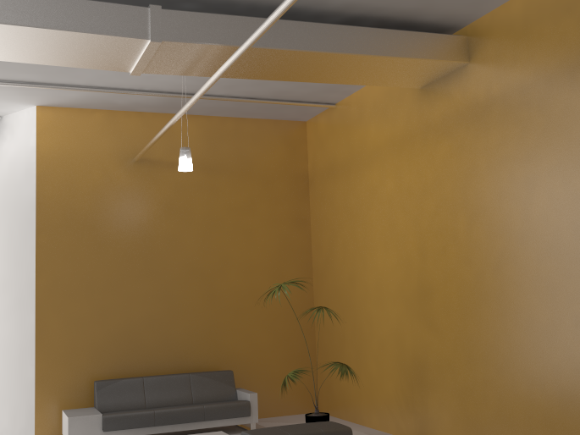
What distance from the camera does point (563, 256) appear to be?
6512 millimetres

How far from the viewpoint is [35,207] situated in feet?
33.6

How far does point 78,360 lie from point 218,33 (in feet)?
17.8

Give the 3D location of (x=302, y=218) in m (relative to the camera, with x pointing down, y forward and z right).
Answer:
(0.02, 11.67, 0.20)

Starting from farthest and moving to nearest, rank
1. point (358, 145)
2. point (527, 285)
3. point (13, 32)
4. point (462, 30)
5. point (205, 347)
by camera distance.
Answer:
point (205, 347) → point (358, 145) → point (462, 30) → point (527, 285) → point (13, 32)

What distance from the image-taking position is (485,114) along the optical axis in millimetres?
7549

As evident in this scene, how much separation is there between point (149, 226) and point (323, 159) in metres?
2.74

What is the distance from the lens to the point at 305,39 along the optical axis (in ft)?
23.4

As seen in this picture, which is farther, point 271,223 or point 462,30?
point 271,223

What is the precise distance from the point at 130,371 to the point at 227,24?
5.54 meters

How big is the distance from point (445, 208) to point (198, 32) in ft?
10.9

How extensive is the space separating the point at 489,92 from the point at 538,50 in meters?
0.79

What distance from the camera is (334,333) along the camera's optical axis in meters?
10.9

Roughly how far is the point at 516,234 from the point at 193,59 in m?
3.50

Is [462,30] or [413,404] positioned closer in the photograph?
[462,30]

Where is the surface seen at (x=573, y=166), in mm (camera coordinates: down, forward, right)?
(-441, 6395, 2441)

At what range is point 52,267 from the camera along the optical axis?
10.2 m

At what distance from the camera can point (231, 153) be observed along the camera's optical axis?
11363mm

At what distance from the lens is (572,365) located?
6.41 meters

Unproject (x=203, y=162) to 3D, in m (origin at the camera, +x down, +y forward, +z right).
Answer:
(-0.83, 11.19, -1.28)

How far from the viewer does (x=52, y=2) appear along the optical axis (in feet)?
20.6

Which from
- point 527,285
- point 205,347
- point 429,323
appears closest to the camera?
point 527,285

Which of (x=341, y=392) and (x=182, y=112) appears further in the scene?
(x=341, y=392)
